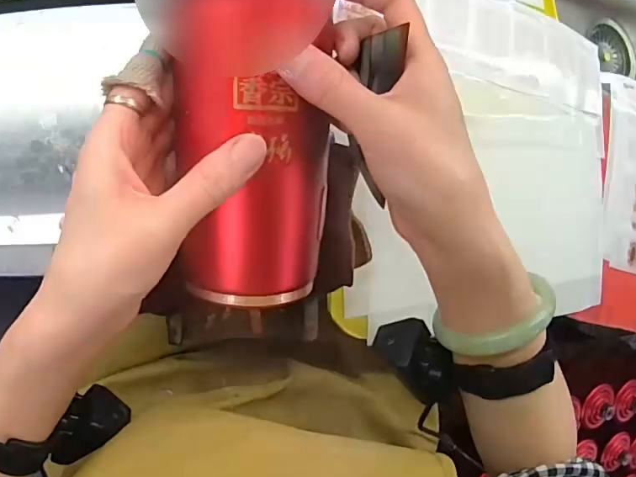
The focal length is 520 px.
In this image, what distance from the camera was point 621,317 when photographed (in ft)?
1.55

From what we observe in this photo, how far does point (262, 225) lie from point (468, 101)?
227 mm

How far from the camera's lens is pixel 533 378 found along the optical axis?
278 millimetres

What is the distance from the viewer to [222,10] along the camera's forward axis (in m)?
0.24

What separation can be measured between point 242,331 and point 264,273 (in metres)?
0.09

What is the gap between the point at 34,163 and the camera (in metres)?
0.32

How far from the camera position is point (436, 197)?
219mm

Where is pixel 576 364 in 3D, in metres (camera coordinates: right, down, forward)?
(0.553, 0.252, 0.964)

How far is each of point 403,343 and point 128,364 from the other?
258mm

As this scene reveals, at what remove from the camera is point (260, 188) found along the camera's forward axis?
0.26m

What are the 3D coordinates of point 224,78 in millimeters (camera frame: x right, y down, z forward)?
(-44, -79, 242)

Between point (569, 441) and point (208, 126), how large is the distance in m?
0.31

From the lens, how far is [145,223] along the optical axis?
21.4 cm

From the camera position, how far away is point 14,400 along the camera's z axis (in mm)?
223

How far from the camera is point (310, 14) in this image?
0.25 meters

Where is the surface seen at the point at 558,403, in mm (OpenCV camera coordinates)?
(161, 103, 299)

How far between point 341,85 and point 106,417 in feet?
0.79
